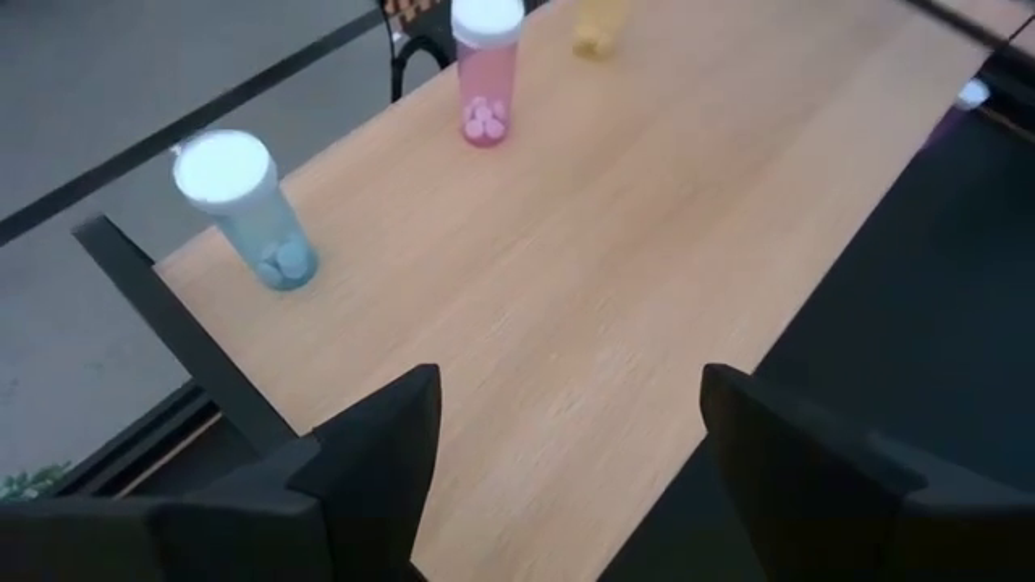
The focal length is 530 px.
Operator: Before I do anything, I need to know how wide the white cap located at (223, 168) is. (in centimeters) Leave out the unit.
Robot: 2.6
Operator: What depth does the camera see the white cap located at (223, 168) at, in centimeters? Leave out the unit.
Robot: 15.0
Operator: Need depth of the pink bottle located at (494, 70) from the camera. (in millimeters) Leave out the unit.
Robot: 200
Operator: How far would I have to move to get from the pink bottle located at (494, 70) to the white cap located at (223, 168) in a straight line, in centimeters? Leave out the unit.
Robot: 10.3
